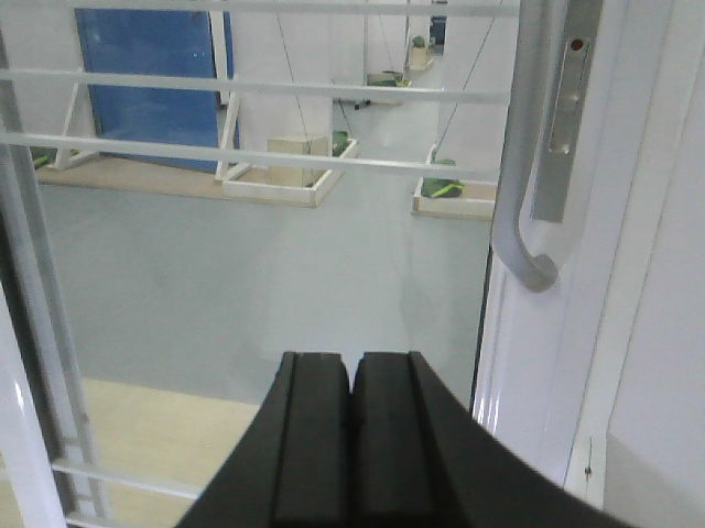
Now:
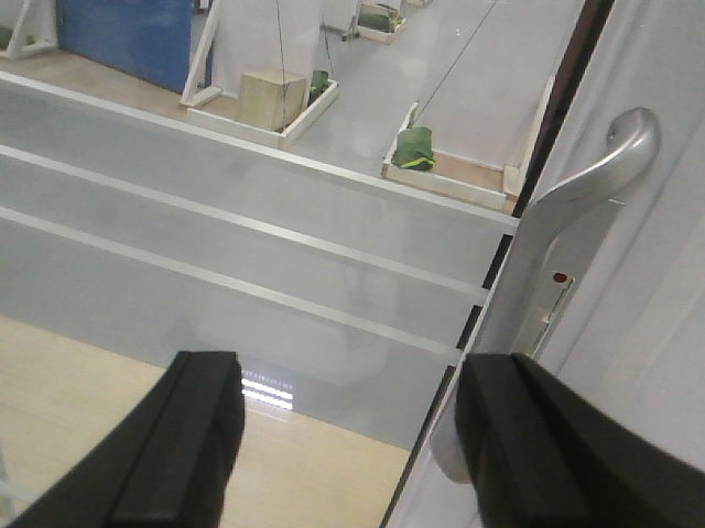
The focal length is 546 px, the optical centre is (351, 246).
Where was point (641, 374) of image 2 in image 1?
[676, 128]
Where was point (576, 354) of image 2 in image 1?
[610, 123]
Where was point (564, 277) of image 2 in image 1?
[580, 43]
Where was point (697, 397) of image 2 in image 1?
out of view
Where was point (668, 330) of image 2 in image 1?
[688, 75]
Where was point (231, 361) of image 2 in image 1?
on the gripper
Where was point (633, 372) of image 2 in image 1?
[668, 127]
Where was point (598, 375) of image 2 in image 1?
[636, 140]
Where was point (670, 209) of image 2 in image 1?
out of view
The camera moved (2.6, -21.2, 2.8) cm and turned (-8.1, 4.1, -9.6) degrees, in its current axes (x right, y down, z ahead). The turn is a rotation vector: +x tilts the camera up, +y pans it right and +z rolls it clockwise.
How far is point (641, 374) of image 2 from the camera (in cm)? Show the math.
Same point in image 1: (676, 128)
Lens distortion: small
Without the rotation = (676, 128) rotated by (8.1, -4.1, 9.6) degrees = (656, 104)
Parallax in y = 104 − 374 = -270 px
Pixels from centre = 104 − 246 = -142 px
Depth = (focal length × move down − pixels from centre × move ahead) ÷ parallax = (546 × (-21.2) − (-142) × 2.8) ÷ (-270) = (-11575.2 − (-397.6)) ÷ (-270) = -11177.6 ÷ (-270) = 41.4 cm
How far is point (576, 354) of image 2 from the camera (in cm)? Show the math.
Same point in image 1: (610, 123)
Lens distortion: small
Without the rotation = (610, 123) rotated by (8.1, -4.1, 9.6) degrees = (595, 87)
Parallax in y = 87 − 354 = -267 px
Pixels from centre = 87 − 246 = -159 px
Depth = (focal length × move down − pixels from centre × move ahead) ÷ parallax = (546 × (-21.2) − (-159) × 2.8) ÷ (-267) = (-11575.2 − (-445.2)) ÷ (-267) = -11130 ÷ (-267) = 41.7 cm
